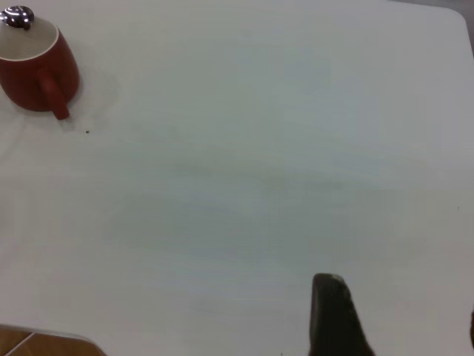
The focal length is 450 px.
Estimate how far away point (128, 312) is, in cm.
44.8
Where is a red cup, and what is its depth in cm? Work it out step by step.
Position in the image: (38, 67)
Opposite edges: (39, 18), (39, 110)
Span in the image = 110 − 18 = 92 px
Physical span ≈ 10.8 cm
Depth = focal length × physical span / span in the image = 450 × 10.8 / 92 = 52.8 cm
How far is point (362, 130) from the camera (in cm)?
56.6
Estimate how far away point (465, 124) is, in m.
0.575
